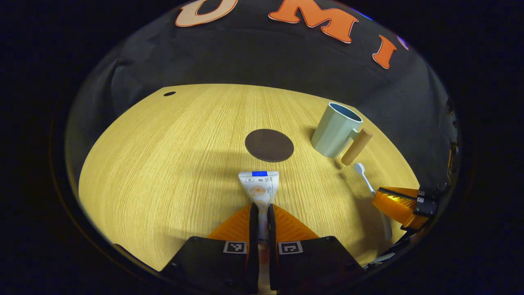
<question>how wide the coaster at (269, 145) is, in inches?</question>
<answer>3.5 in.</answer>
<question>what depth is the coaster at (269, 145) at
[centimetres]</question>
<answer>23.1 cm.</answer>
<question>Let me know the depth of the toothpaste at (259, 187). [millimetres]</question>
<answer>133 mm.</answer>
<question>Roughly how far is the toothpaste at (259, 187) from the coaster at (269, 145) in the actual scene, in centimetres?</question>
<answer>11.5 cm.</answer>
